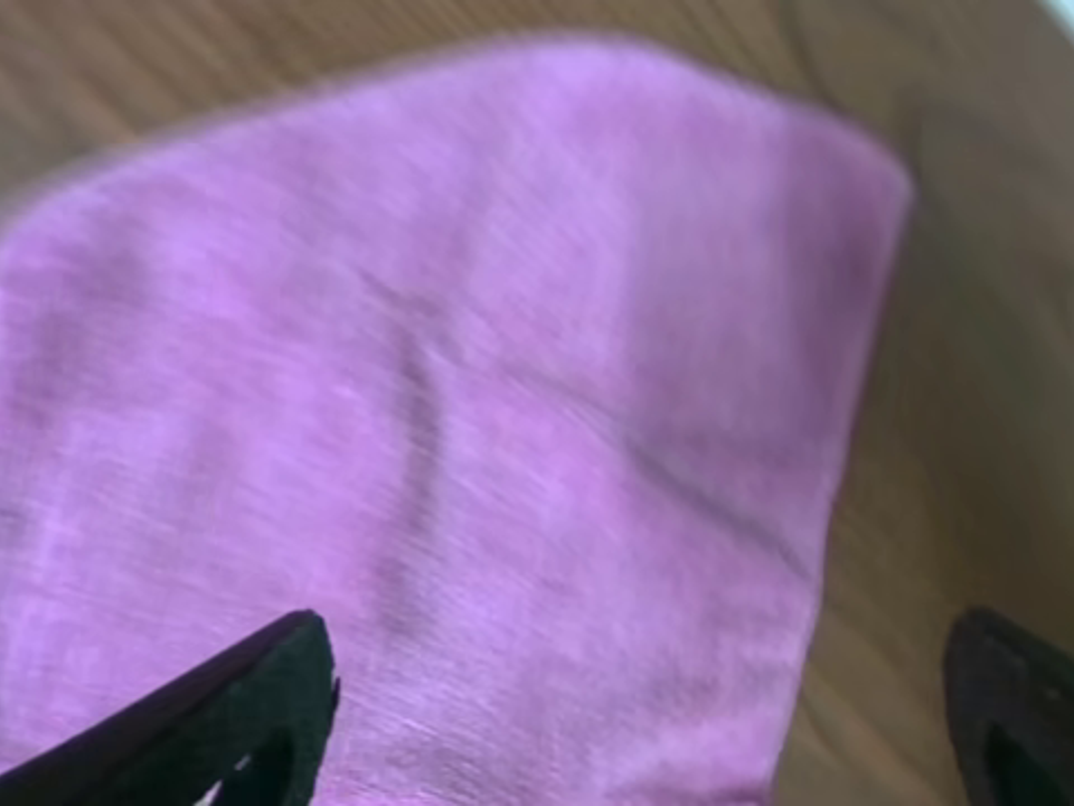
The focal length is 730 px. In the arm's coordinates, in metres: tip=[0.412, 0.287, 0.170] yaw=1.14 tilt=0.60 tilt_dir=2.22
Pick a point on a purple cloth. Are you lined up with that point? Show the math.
Purple cloth: pixel (424, 339)
Going straight down, the gripper lands at: (482, 537)
Gap right in the image ~ -0.023 m
Gap up in the image ~ 0.071 m
Image right, in the arm's axes = (cos(yaw), sin(yaw)) = (cos(1.14), sin(1.14)) = (0.418, 0.909)
Image up, in the arm's axes = (-sin(yaw), cos(yaw)) = (-0.909, 0.418)
Move = gap right * image right + gap up * image up = -0.023 * (0.418, 0.909) + 0.071 * (-0.909, 0.418) = (-0.074, 0.009) m
Target = tip + move = (0.412, 0.287) + (-0.074, 0.009) = (0.338, 0.296) m
Length of the move = sqrt((-0.074)**2 + 0.009**2) = 0.075 m
Lined up (within 0.02 m)? 0.075 >= 0.02, so no
